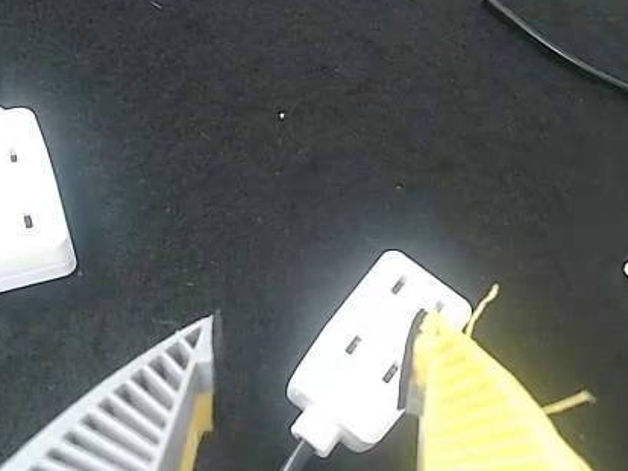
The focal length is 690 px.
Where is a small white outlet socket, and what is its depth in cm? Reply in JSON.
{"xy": [361, 357], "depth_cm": 17.2}
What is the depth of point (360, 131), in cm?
24.8
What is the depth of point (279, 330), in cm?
20.3
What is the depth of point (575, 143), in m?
0.262
